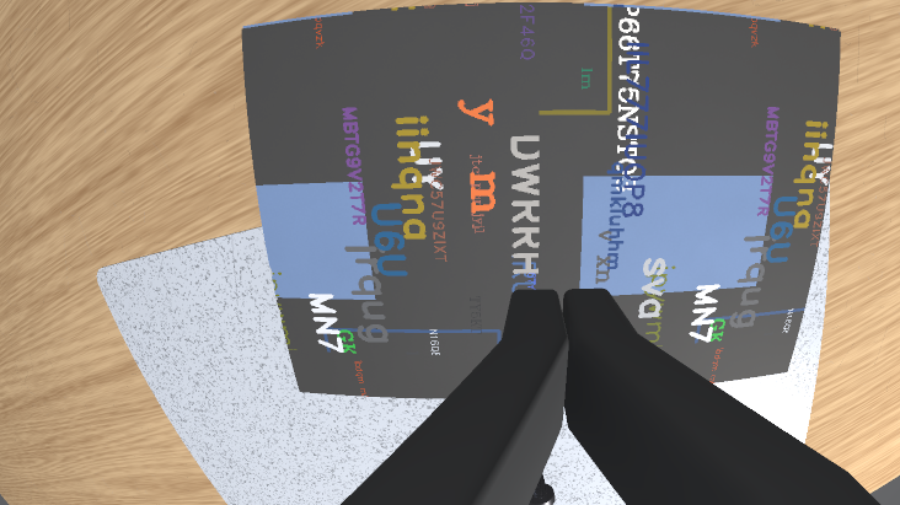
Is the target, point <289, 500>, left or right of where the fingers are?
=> left
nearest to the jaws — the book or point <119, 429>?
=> book
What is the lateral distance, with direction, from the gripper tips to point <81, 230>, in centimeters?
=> 23.6 to the left
